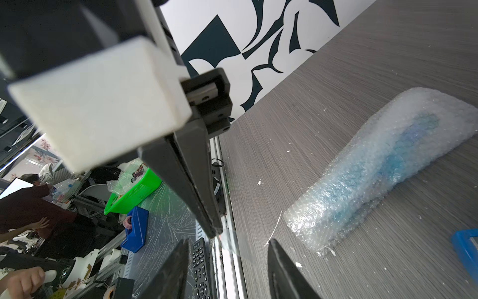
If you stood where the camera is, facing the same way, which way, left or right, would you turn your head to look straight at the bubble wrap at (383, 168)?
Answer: Right.
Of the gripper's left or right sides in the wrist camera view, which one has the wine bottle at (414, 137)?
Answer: Right.
